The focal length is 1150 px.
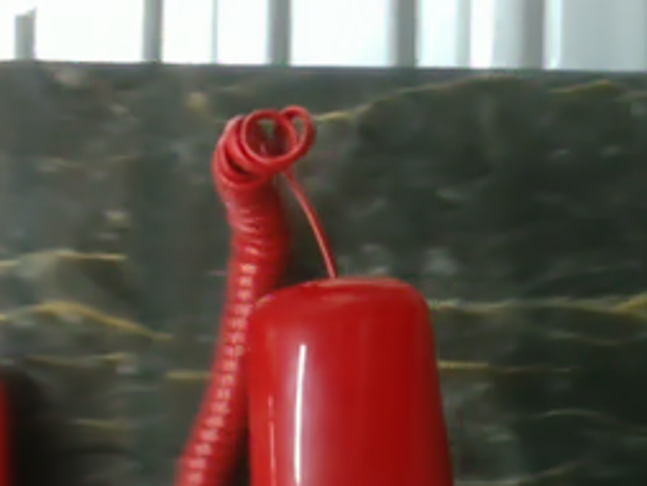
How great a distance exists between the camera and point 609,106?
35.5 centimetres

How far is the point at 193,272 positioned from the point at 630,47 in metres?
0.15

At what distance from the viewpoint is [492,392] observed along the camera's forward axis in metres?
0.35

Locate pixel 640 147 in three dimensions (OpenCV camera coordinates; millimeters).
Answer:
(98, -30, 353)

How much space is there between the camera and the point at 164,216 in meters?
0.36

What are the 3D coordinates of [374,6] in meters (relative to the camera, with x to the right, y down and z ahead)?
(0.016, -0.074, 0.364)

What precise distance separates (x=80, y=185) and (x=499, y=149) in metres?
0.13

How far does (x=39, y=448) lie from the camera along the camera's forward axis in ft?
1.17

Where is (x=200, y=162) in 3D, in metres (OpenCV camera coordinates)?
(-0.038, -0.025, 0.362)

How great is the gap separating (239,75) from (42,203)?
2.85 inches

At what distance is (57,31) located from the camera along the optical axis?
1.211 feet

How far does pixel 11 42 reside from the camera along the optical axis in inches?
14.54

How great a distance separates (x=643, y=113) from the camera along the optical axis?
1.163 feet

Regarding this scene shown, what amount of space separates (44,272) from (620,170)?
180mm

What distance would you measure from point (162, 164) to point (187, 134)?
12 millimetres

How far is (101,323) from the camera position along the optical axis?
1.176ft

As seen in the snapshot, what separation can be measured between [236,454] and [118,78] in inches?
4.80

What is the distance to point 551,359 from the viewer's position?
1.144 ft
